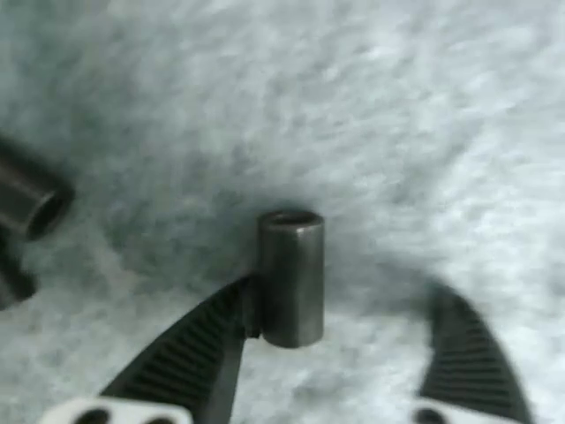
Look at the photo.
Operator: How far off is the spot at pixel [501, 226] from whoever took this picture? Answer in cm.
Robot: roughly 10.7 cm
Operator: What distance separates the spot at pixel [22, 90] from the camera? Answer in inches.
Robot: roughly 4.2 in
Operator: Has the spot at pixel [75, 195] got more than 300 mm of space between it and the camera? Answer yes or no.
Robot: no
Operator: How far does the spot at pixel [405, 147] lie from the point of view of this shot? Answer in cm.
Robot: roughly 10.3 cm
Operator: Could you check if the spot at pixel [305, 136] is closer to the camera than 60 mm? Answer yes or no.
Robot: no
